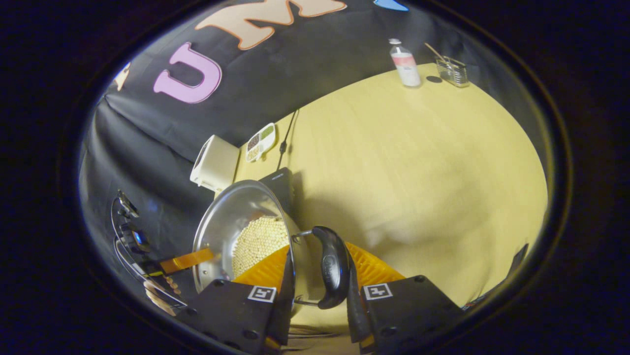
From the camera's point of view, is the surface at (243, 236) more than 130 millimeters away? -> Yes
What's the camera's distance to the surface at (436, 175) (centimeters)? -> About 22.2 centimeters.
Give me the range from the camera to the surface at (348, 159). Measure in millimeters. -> Somewhere near 347 millimeters.
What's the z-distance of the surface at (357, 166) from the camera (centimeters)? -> 32.7 centimeters, roughly.
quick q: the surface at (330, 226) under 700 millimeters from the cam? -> Yes
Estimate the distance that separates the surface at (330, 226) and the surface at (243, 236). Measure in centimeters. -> Looks like 17.0 centimeters.
